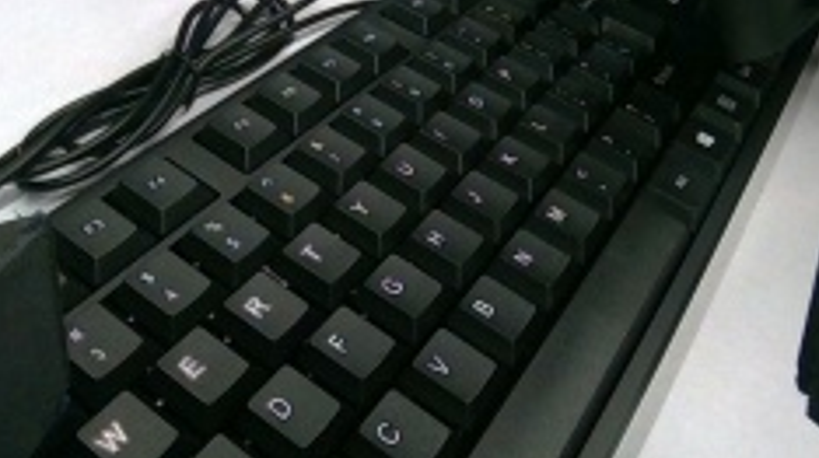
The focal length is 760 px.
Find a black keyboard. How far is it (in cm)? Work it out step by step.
Position in the image: (383, 270)
Edges: (134, 158), (635, 401)
Span in pixels = sqrt((635 - 134)^2 + (401 - 158)^2) = 557 px
Physical span: about 12.9 cm
Distance from the camera = focal length * physical span / span in pixels = 760 * 12.9 / 557 = 17.6 cm
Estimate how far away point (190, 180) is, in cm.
18.0
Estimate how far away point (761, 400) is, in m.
0.182
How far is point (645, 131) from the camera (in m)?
0.223
